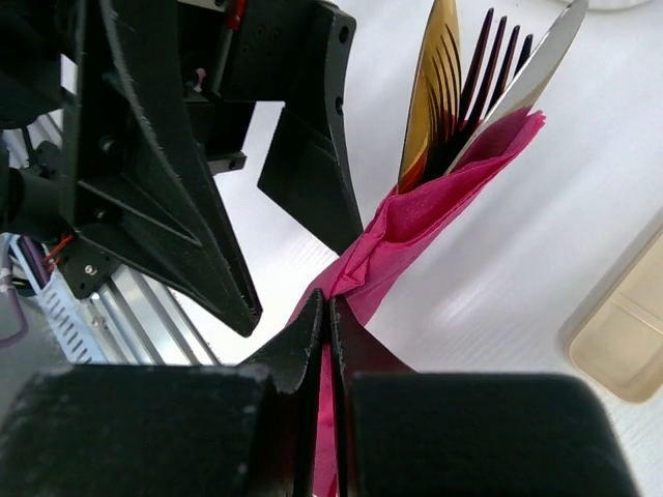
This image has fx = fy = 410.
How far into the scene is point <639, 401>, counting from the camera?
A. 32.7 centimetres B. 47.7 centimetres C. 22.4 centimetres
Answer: C
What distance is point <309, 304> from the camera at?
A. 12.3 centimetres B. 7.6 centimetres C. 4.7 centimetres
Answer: A
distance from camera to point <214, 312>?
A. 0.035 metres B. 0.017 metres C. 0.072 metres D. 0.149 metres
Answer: D
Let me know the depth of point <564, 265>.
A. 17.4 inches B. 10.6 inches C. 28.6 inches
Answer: B
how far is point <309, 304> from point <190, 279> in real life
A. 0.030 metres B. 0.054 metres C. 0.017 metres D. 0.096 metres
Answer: B
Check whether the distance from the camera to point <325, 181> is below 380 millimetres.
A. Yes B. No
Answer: A
